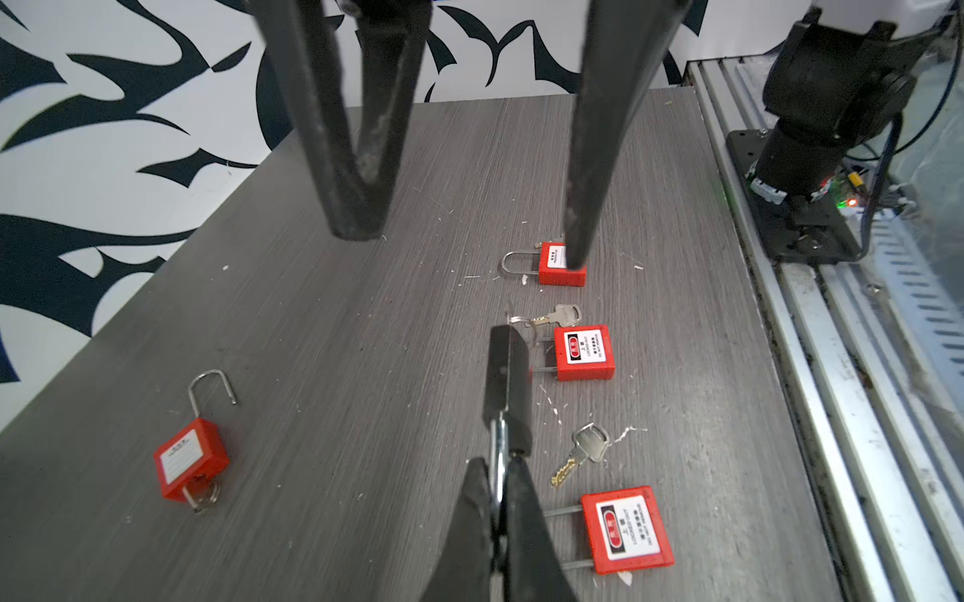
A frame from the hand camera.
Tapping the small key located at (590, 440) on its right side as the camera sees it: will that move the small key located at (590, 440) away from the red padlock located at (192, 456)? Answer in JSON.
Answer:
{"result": "no"}
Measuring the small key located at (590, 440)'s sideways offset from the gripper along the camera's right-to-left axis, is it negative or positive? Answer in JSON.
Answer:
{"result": "negative"}
